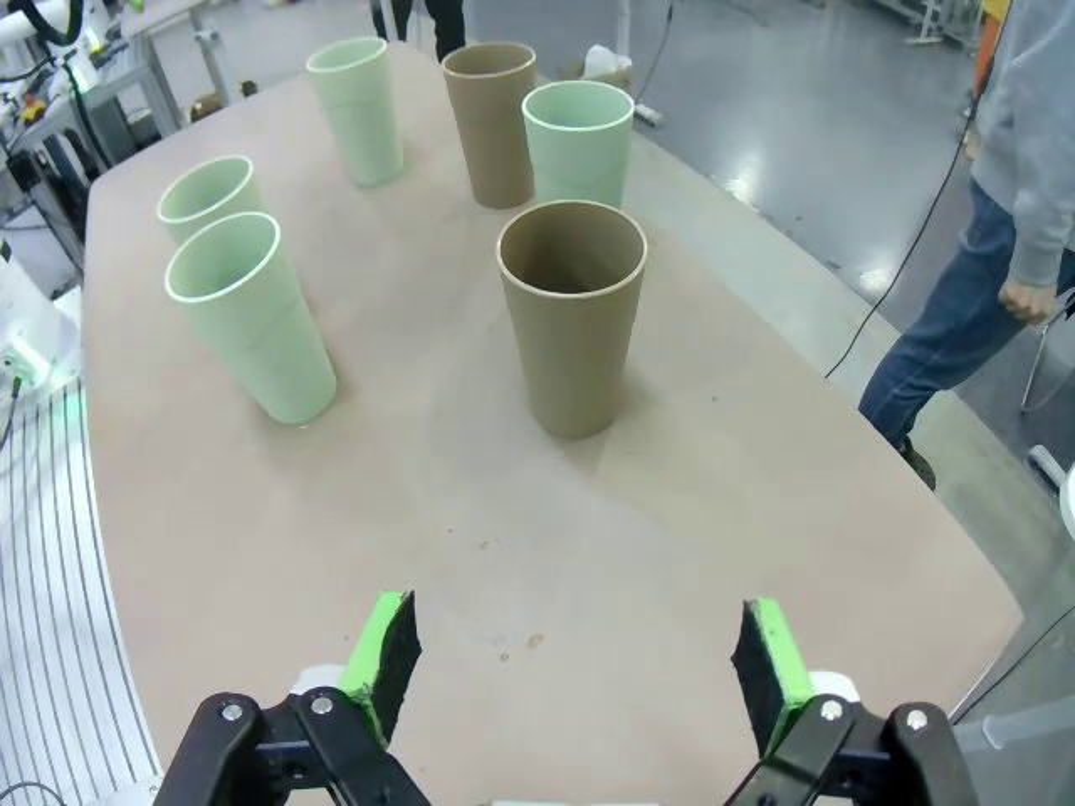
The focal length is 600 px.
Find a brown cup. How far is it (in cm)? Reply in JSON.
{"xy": [571, 321], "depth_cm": 33.1}
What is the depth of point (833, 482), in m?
0.414
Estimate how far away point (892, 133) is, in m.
2.278
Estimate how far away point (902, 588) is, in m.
0.365
